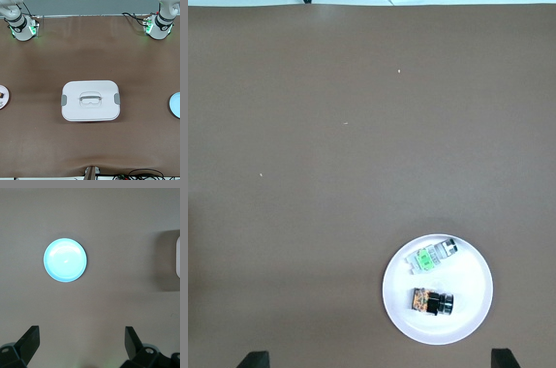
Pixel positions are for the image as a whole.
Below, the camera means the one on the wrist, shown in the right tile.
[request] Does the plate @ column 470, row 296 fit in 10 inches of space side to side?
[reply] yes
